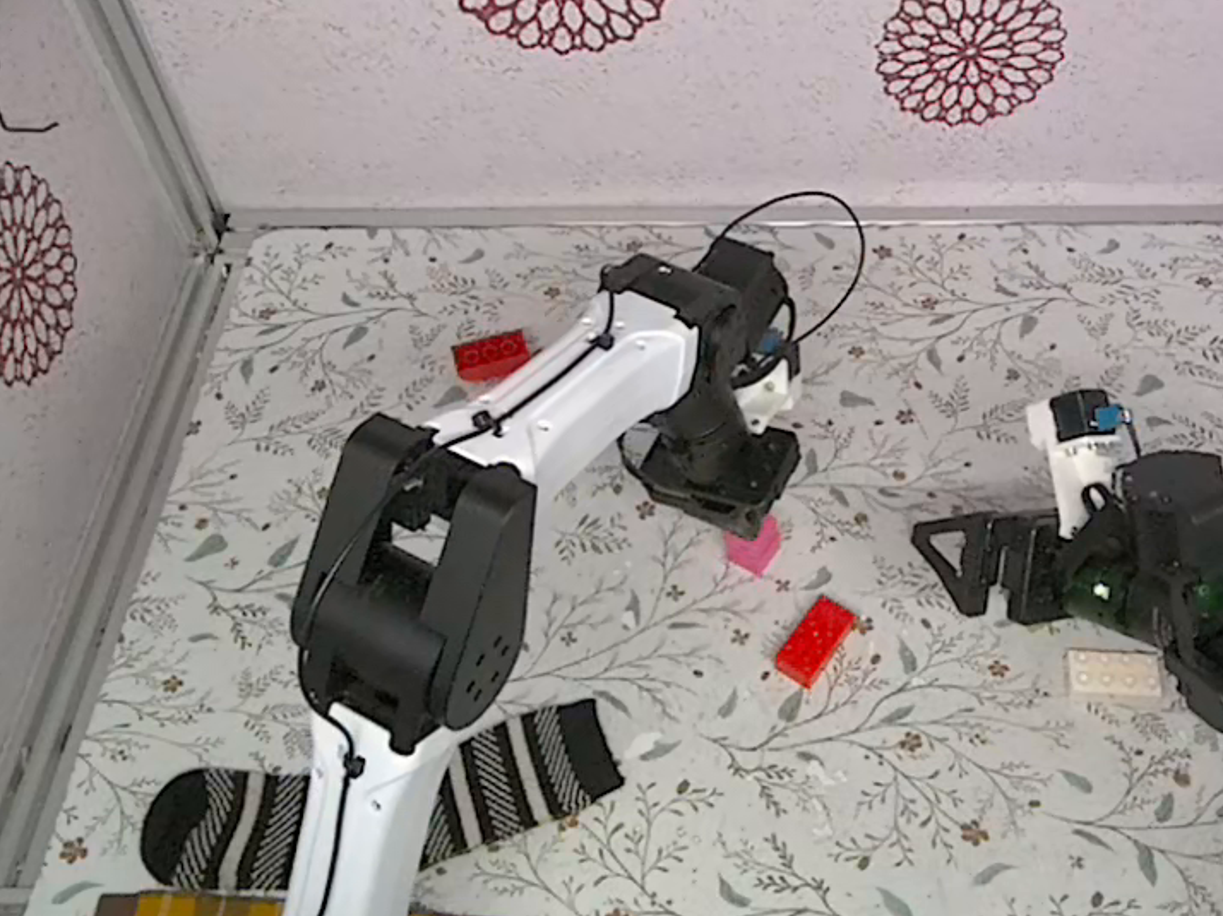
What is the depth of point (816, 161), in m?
1.240
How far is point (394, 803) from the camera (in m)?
0.595
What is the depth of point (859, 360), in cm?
113.3
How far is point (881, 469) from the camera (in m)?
1.060
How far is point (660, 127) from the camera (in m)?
1.204
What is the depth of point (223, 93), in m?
1.164
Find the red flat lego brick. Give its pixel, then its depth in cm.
(826, 629), 94.6 cm
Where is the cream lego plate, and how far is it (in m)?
(1085, 672), 0.924 m
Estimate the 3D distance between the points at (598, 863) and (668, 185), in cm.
64.5
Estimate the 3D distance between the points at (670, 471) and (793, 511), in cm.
20.7
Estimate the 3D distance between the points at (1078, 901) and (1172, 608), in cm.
26.8
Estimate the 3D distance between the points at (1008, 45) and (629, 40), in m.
0.340
